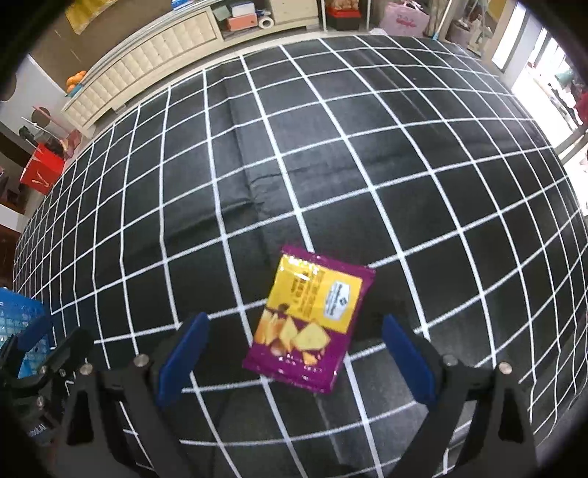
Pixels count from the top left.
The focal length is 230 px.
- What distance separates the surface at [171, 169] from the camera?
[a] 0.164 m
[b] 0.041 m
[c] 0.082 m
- [a]
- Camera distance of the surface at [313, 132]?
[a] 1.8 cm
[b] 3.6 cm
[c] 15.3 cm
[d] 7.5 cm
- [c]
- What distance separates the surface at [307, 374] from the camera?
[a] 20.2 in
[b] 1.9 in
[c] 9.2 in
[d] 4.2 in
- [d]
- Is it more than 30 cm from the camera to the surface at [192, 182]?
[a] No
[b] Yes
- [a]
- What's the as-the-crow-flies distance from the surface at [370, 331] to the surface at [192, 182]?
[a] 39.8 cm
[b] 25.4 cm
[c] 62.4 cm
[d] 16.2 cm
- [d]
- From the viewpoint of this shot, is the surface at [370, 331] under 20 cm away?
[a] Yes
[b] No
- [a]
